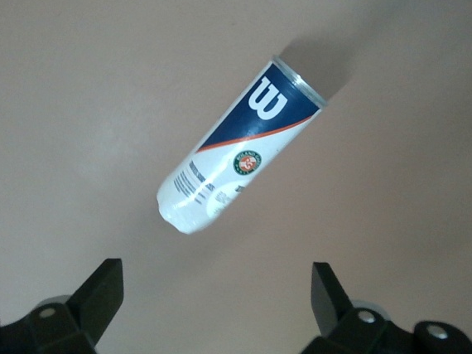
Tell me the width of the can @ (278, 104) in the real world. 7 centimeters.
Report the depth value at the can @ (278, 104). 30 centimeters.
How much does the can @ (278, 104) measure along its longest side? 21 centimeters.
